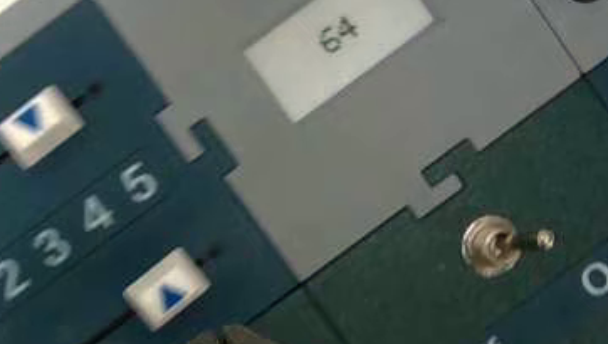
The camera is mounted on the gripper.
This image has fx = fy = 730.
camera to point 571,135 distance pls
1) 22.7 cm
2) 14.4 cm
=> 1
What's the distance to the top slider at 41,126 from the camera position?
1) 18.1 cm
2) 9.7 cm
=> 1
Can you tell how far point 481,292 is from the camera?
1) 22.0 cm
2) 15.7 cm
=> 1
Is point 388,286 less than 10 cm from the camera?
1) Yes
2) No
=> 2
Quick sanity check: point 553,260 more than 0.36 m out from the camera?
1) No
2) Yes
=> 1
